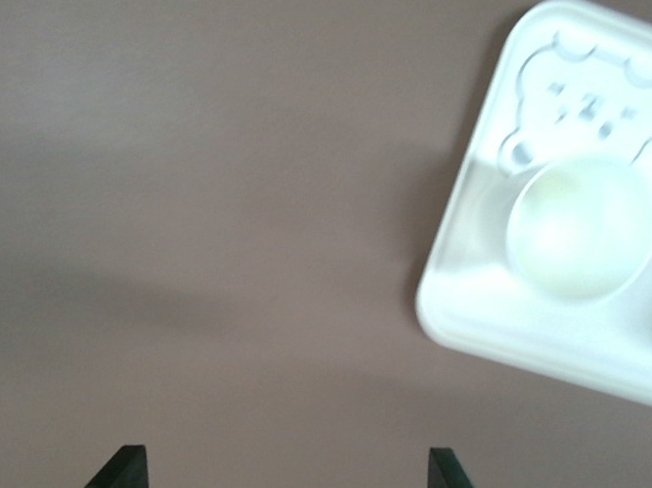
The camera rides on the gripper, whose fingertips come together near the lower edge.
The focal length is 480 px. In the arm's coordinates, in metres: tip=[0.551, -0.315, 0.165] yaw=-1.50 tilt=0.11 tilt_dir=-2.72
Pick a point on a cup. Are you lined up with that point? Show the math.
Cup: at (580, 232)
Going straight down, the gripper lands at: (293, 339)
Error right in the image ≈ 0.191 m
Error up in the image ≈ 0.070 m
Image right, in the arm's axes = (cos(yaw), sin(yaw)) = (cos(-1.50), sin(-1.50)) = (0.071, -0.997)
Image up, in the arm's axes = (-sin(yaw), cos(yaw)) = (0.997, 0.071)
Move = error right · image right + error up · image up = 0.191 · (0.071, -0.997) + 0.070 · (0.997, 0.071) = (0.083, -0.185) m
Target = tip + move = (0.551, -0.315) + (0.083, -0.185) = (0.634, -0.500) m
Distance to move = √(0.083² + (-0.185)²) = 0.203 m
Lined up (within 0.02 m)? 0.203 ≥ 0.02, so no
